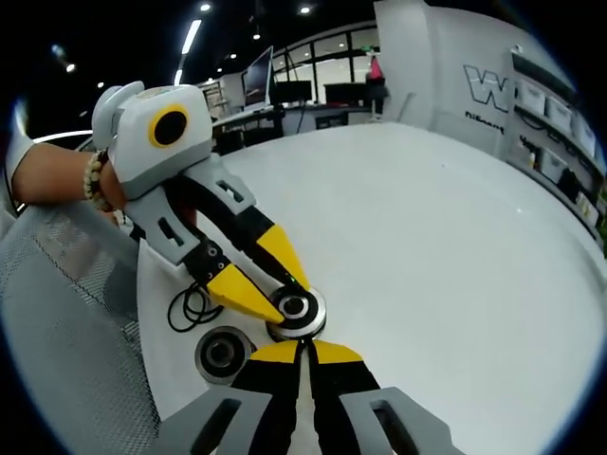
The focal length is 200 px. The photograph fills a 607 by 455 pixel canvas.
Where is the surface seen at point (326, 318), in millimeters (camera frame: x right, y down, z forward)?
(15, 55, 137)

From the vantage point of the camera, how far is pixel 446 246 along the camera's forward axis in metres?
0.18

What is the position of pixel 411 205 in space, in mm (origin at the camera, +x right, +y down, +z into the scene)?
(142, -49, 241)

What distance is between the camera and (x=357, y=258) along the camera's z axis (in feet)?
0.59

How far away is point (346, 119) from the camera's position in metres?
1.87

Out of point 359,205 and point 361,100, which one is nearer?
point 359,205

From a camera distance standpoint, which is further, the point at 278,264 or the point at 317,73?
the point at 317,73

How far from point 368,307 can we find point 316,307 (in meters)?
0.04

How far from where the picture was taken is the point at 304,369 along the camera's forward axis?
0.359 feet

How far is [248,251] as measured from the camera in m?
0.13

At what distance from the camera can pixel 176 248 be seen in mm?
100

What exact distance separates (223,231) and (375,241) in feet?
0.47

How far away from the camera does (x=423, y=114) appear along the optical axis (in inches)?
58.68

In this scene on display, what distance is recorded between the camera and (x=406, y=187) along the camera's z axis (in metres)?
0.28

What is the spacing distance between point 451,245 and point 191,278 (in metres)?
0.28

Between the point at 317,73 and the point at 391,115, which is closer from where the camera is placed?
the point at 391,115

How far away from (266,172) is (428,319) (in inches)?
13.58
